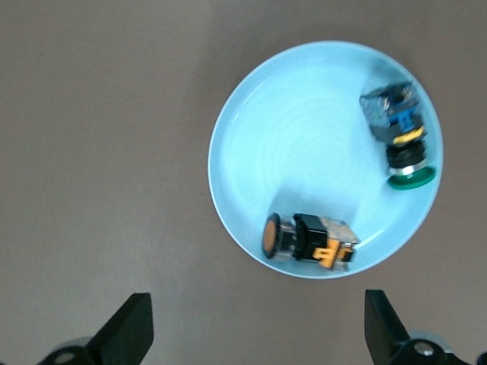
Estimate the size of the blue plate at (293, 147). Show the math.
Actual size ≈ 18.5 cm
Edges: (325, 41), (325, 277)
Size in the image = 277 - 41 = 236 px
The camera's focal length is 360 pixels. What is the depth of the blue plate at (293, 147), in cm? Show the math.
Distance from the camera = focal length * actual size / size in the image = 360 * 18.5 / 236 = 28.2 cm
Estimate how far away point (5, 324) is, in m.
0.28
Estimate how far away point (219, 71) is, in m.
0.27
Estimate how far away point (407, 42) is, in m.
0.29
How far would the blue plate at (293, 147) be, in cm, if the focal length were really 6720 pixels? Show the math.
Distance from the camera = focal length * actual size / size in the image = 6720 * 18.5 / 236 = 526.8 cm
